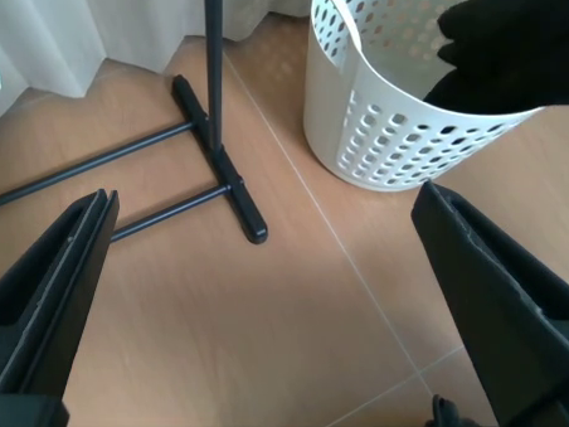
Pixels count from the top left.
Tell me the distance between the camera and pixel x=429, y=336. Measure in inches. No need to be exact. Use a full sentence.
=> From where the picture was taken, pixel x=429, y=336 is about 30 inches away.
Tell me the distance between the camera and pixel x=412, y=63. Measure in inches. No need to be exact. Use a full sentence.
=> From where the picture was taken, pixel x=412, y=63 is about 37 inches away.
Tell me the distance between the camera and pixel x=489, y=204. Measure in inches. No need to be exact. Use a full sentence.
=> From where the picture was taken, pixel x=489, y=204 is about 35 inches away.
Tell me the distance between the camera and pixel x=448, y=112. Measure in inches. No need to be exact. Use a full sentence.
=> From where the picture was taken, pixel x=448, y=112 is about 22 inches away.
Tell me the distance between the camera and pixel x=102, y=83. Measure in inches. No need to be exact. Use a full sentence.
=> From where the picture was taken, pixel x=102, y=83 is about 35 inches away.
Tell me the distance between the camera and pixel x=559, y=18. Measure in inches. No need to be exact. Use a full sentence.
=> From where the picture was taken, pixel x=559, y=18 is about 19 inches away.
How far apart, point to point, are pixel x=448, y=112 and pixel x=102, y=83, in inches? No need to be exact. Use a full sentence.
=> Measured point to point, pixel x=448, y=112 and pixel x=102, y=83 are 28 inches apart.
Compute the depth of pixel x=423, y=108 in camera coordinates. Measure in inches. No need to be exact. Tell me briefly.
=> The image puts pixel x=423, y=108 at a depth of 22 inches.
